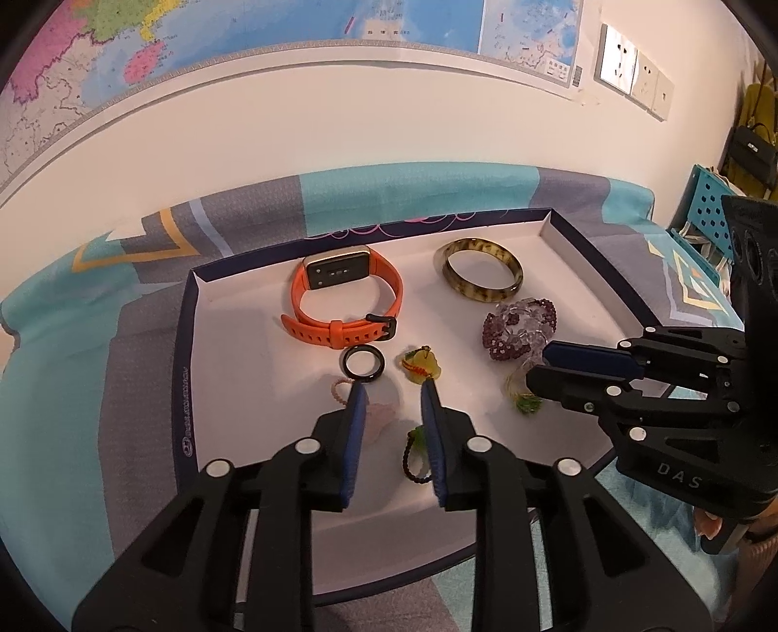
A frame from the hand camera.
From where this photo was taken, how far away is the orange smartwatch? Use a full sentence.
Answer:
In camera coordinates, the orange smartwatch has a depth of 0.179 meters.
